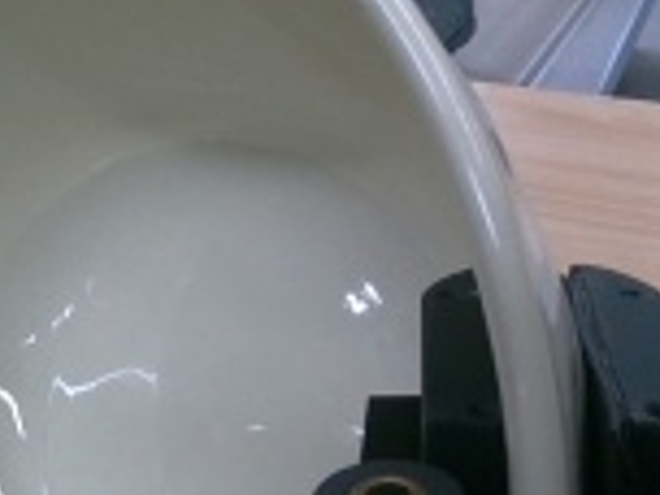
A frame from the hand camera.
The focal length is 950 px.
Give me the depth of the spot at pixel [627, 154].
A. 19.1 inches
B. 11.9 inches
A
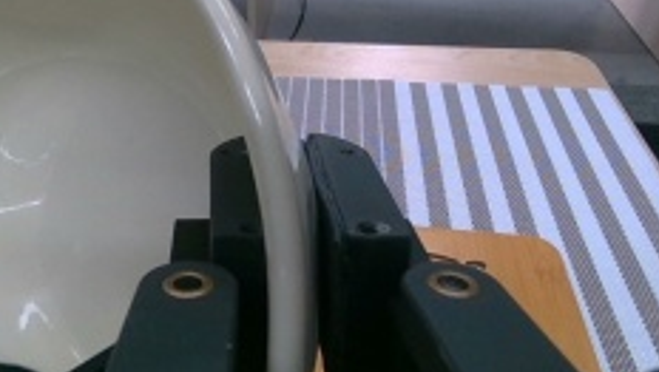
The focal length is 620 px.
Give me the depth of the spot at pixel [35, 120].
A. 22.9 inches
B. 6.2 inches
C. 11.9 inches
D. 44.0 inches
B
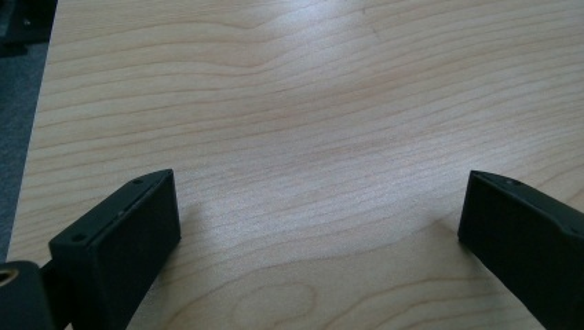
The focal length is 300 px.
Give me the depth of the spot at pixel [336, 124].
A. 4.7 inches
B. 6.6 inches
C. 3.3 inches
A
